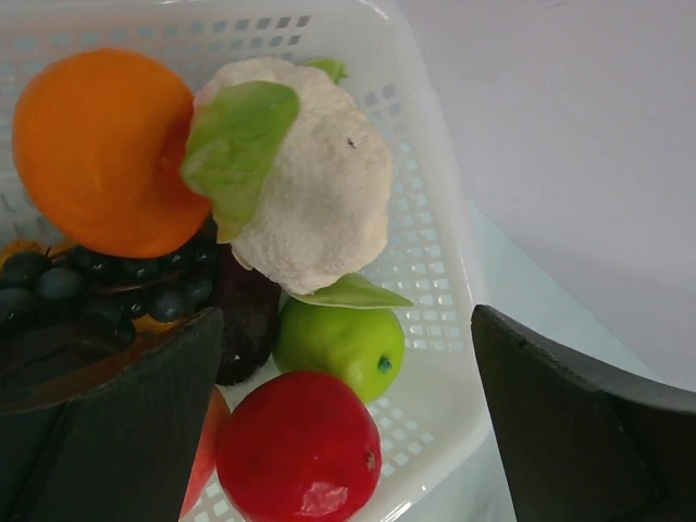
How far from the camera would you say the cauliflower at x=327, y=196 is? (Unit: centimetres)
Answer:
17.5cm
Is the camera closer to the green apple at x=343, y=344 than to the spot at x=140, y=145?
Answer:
no
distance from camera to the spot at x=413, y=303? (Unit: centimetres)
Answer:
27.0cm
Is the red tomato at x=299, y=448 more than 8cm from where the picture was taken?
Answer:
yes
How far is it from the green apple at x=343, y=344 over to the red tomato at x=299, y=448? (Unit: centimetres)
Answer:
7.1cm
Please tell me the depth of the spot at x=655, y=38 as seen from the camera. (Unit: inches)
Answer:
7.1in
